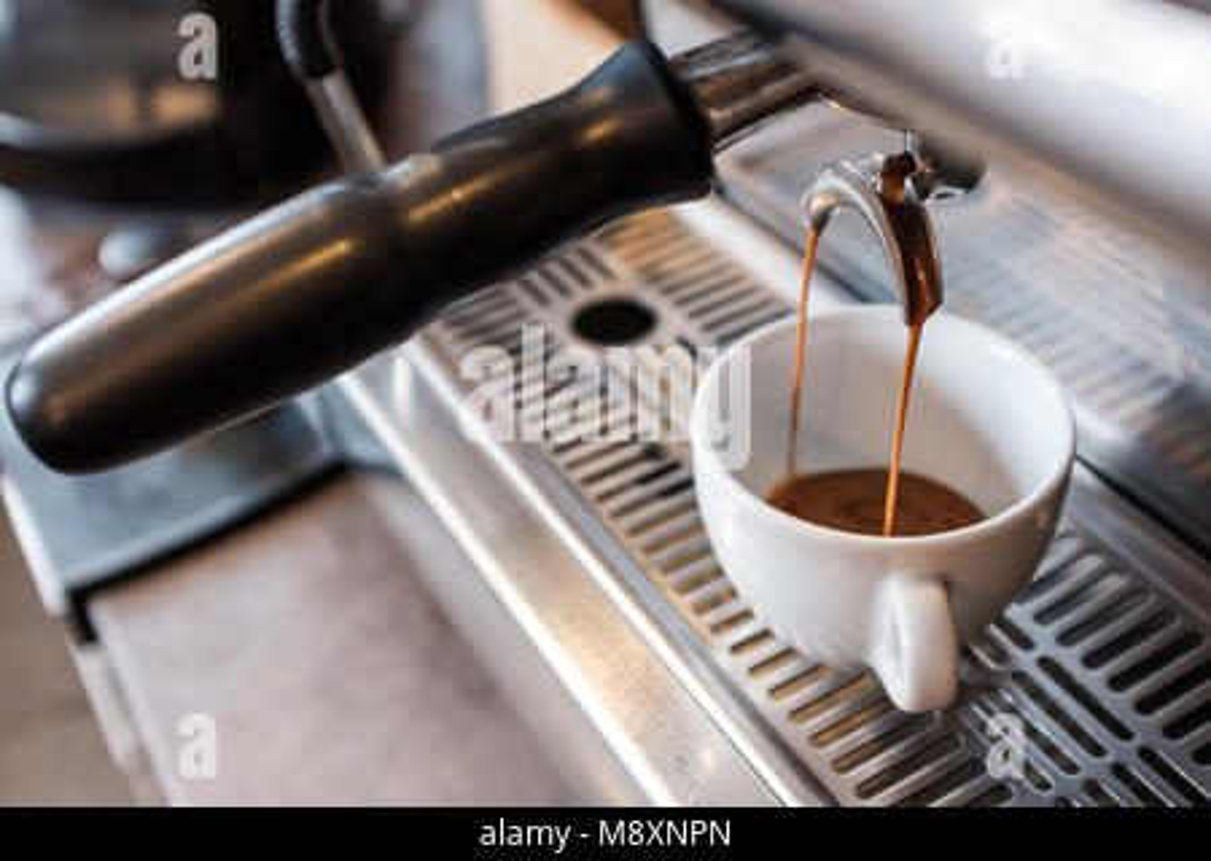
Need depth of the cup handle @ (916, 644) from the camera. Answer in inches. Roughly is fine. 16 inches
Camera-to-pixel (752, 106) range, in inches? Roughly is fine. 15 inches
Does pixel (477, 507) appear closer to the camera than pixel (326, 238) in this picture? nope
Checking: how far is the chrome portafilter spout @ (886, 219) from my camera right now, in inches? Roughly is fine. 15 inches
How far away from the viewer does pixel (1123, 647) sit, in inches? Roughly is fine. 18 inches
